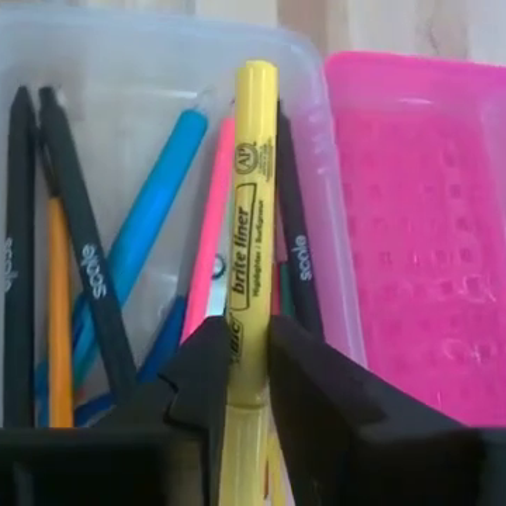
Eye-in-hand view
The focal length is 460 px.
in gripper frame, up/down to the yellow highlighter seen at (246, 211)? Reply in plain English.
Should be 3.0 centimeters up.

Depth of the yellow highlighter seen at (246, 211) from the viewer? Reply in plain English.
Its depth is about 9.9 centimeters.

